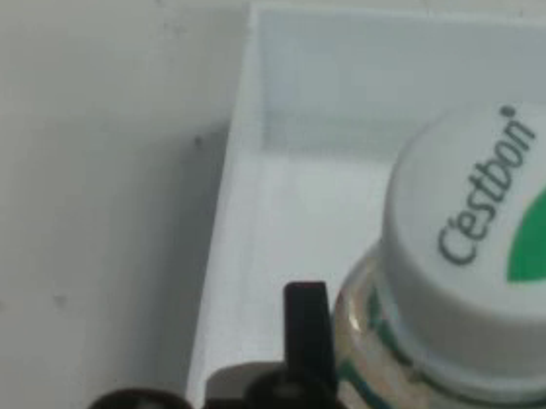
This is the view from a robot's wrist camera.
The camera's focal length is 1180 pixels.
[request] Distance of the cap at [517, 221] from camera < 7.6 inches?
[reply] yes
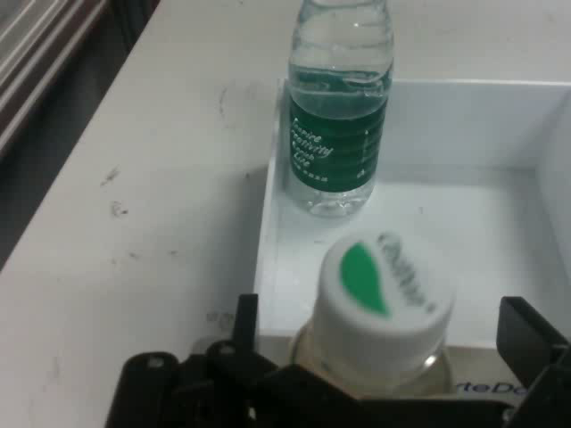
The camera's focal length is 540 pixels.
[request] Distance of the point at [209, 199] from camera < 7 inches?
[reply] no
